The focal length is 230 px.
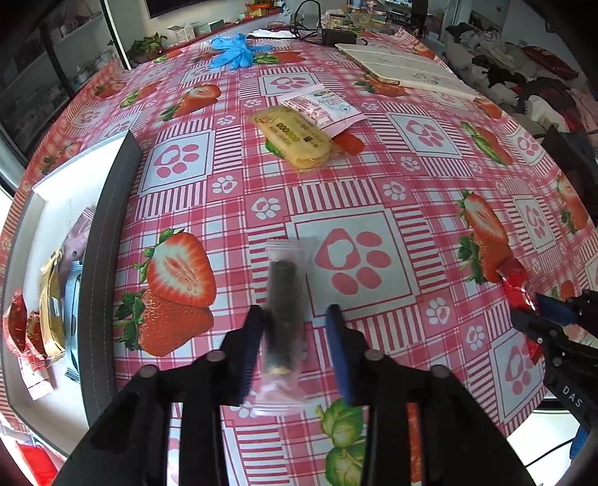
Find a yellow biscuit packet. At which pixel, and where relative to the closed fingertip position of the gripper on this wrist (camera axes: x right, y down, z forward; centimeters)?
(295,138), offset (0.2, -12.6, 3.3)

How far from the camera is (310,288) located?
13.3 cm

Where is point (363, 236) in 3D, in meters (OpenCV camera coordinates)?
(0.046, -0.012, 0.145)

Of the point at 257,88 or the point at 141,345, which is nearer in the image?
the point at 141,345

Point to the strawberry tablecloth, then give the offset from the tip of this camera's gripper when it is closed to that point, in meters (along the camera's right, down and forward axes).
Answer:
(374, 194), offset (0.060, -0.080, 0.028)

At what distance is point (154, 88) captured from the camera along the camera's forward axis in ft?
0.869

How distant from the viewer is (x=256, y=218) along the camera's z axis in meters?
0.152

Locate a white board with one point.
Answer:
(404,67)

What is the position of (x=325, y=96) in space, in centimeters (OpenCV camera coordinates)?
(3.1, -15.3, 18.1)

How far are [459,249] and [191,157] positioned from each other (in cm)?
23.5

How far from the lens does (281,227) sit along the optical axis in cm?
14.9

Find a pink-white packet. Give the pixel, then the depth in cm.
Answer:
(325, 108), 17.5 cm

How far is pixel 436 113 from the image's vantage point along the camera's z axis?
213 millimetres

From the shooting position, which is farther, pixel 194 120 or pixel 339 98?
pixel 194 120

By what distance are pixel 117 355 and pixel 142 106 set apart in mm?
339

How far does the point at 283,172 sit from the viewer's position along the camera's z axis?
0.545 feet

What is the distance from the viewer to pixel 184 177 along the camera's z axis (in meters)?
0.168

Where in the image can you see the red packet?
(516, 284)

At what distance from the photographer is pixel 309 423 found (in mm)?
102

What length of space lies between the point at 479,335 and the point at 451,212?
99 mm

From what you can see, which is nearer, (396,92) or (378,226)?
(378,226)

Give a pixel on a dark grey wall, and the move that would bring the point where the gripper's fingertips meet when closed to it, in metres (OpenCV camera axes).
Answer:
(108, 239), offset (-0.137, -0.047, 0.000)

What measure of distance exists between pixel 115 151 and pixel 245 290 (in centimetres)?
20.3
